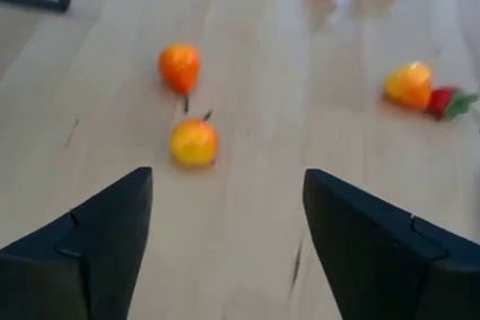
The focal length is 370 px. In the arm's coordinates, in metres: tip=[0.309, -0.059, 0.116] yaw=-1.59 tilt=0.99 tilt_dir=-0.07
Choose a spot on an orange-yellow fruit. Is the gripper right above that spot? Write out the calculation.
Orange-yellow fruit: pixel (193, 144)
Where the gripper would land: (195, 282)
Offset right in the picture ≈ -0.002 m
Offset up in the picture ≈ 0.077 m
Picture right, in the arm's axes = (cos(yaw), sin(yaw)) = (cos(-1.59), sin(-1.59)) = (-0.019, -1.000)
Picture up, in the arm's axes = (-sin(yaw), cos(yaw)) = (1.000, -0.019)
Move = offset right * picture right + offset up * picture up = -0.002 * (-0.019, -1.000) + 0.077 * (1.000, -0.019) = (0.077, 0.001) m
New position = tip + move = (0.309, -0.059) + (0.077, 0.001) = (0.386, -0.058) m
Distance to move = sqrt(0.077^2 + 0.001^2) = 0.077 m
Lined up (within 0.02 m)? 0.077 >= 0.02, so no
